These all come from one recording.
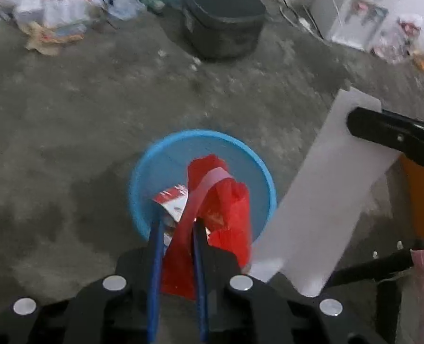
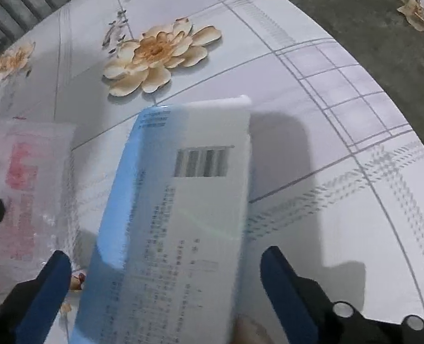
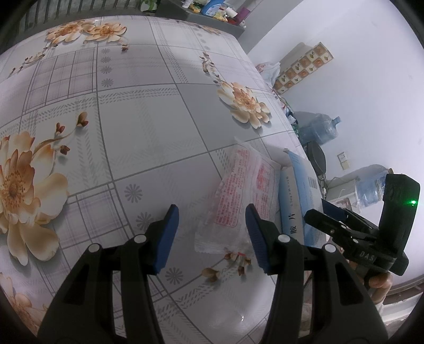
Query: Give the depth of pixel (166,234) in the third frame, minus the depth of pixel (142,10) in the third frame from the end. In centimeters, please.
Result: -91.8 centimeters
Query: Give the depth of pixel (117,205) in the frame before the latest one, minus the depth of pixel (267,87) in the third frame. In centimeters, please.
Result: -19.2 centimeters
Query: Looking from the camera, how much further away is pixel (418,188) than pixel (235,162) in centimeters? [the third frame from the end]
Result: around 23.3 centimeters
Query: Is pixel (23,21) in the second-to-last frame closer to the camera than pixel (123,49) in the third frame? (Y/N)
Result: N
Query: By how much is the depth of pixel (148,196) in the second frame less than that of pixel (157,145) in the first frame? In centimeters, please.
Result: 38.7 centimeters
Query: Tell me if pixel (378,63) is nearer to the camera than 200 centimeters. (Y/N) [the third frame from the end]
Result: Y
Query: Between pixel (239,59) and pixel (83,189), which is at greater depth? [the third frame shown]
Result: pixel (239,59)
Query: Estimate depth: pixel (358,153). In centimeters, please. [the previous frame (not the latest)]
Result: around 14.9 centimeters
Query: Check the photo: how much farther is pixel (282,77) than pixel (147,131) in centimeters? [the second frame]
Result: around 3.7 centimeters
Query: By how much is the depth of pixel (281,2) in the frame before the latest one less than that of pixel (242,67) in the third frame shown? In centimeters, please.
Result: 6.9 centimeters
